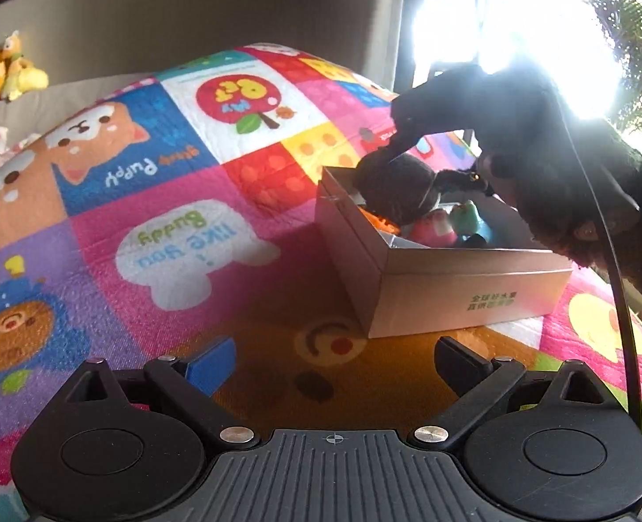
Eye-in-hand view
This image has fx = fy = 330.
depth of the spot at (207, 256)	29 centimeters.
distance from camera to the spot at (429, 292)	21 centimeters.
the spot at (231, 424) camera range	7 centimeters.
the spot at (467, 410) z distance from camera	7 centimeters.
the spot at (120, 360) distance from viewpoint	17 centimeters.
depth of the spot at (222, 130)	41 centimeters.
